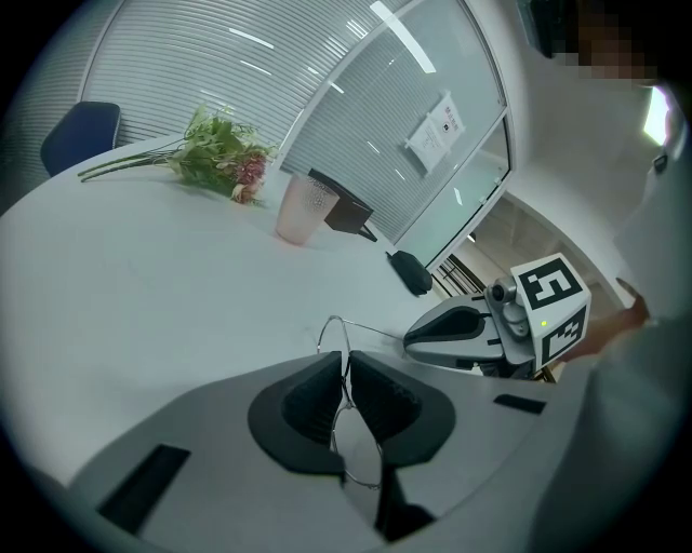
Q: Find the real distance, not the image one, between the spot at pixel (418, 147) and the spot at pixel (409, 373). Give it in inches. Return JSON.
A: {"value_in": 46.8}
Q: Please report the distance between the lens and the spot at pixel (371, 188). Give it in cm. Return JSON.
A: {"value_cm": 93.6}
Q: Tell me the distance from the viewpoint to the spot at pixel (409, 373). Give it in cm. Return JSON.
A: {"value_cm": 6.8}
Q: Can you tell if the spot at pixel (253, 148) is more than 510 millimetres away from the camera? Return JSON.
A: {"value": false}
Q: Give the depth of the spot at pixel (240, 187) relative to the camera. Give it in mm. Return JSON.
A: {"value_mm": 227}
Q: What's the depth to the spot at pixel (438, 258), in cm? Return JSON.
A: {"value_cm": 206.2}
